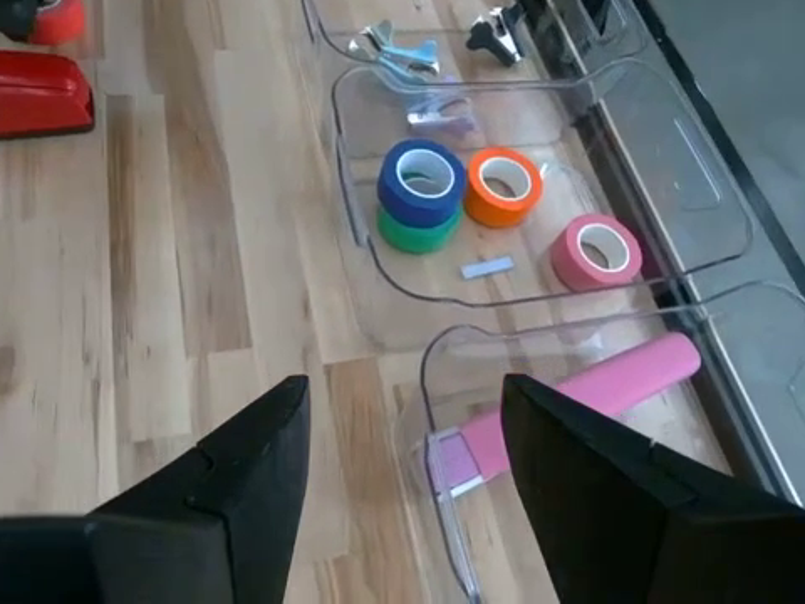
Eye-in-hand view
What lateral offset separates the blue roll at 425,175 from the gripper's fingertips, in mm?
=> Best guess: 38 mm to the right.
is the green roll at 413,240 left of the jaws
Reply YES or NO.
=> NO
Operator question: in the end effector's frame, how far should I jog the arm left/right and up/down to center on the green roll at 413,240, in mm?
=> You'd move 29 mm to the right and 44 mm down.
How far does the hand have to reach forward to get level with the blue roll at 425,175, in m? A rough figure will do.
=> That'd be 0.32 m.
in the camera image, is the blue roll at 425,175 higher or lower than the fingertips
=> In the camera image, the blue roll at 425,175 appears higher than the fingertips.
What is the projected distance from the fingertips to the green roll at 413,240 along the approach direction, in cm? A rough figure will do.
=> Approx. 30 cm.
